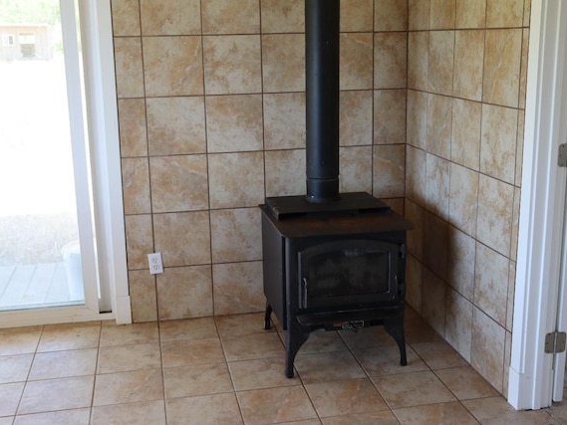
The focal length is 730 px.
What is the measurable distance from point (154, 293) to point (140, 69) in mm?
1103

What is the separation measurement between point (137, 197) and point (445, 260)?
4.91 ft

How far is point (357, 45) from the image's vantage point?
11.7ft

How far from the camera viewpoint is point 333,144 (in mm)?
3255

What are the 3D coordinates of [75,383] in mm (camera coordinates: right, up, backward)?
(-866, -713, -3047)

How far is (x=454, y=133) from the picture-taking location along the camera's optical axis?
10.4 ft

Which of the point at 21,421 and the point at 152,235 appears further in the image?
the point at 152,235

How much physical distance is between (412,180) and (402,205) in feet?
0.56

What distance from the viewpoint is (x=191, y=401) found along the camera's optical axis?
9.47 feet

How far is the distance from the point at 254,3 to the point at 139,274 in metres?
1.43

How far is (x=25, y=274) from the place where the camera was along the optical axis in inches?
144

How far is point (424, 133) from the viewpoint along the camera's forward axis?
3.50 metres

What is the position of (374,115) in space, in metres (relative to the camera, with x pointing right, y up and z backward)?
(0.46, 0.49, -3.67)

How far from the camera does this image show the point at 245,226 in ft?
12.1

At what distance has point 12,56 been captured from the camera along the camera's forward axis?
11.2 ft

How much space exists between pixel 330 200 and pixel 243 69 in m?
0.78

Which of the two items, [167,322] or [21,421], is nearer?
[21,421]

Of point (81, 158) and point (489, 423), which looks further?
point (81, 158)

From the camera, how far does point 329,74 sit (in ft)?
10.4

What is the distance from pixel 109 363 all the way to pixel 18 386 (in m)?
0.39

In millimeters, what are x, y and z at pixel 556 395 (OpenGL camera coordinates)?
(1062, -713, -2828)
